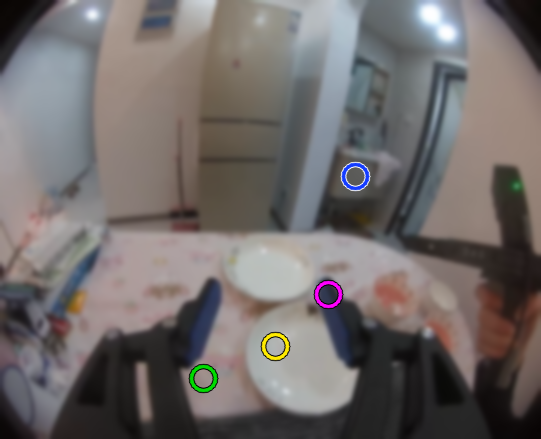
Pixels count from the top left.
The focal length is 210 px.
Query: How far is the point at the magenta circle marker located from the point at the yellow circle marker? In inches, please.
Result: ~10 in.
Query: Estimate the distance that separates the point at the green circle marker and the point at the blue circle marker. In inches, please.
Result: ~71 in.
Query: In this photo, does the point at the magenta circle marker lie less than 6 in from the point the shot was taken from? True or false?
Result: True.
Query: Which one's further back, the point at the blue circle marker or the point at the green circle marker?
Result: The point at the blue circle marker.
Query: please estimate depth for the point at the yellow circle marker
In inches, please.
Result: ~12 in.
